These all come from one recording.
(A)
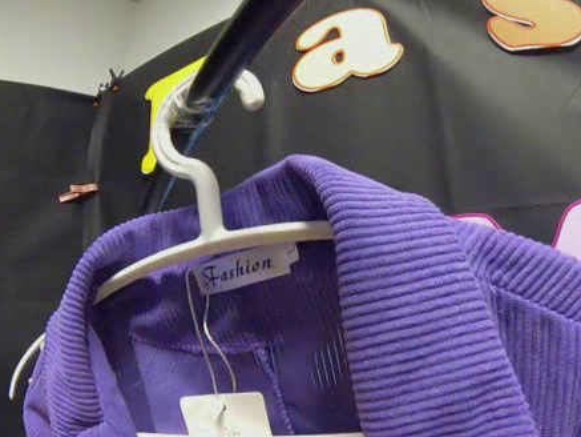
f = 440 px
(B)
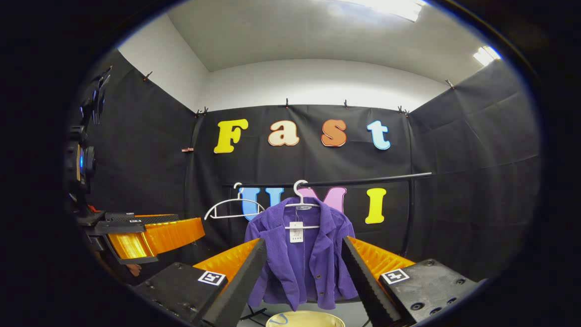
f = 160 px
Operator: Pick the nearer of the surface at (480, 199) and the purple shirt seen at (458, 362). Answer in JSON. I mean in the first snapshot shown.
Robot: {"estimate": "purple shirt seen at (458, 362)"}
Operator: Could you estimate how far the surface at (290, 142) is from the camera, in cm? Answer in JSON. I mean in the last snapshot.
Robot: {"estimate_cm": 114.4}
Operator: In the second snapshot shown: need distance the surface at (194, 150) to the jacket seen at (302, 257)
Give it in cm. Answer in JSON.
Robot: {"estimate_cm": 115.1}
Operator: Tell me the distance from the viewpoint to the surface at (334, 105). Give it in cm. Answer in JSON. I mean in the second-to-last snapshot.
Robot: {"estimate_cm": 77.3}
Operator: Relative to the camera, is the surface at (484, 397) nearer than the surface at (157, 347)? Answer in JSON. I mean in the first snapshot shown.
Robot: {"estimate": true}
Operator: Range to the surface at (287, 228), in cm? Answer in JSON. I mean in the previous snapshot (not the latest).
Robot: {"estimate_cm": 15.9}
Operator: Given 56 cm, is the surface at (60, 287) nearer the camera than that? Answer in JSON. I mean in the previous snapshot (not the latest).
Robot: {"estimate": false}
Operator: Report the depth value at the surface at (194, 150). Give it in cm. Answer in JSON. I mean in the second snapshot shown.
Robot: {"estimate_cm": 112.3}
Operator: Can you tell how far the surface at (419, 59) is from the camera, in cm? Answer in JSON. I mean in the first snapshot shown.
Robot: {"estimate_cm": 71.4}
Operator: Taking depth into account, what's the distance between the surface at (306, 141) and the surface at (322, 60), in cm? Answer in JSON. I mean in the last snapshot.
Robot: {"estimate_cm": 173.0}
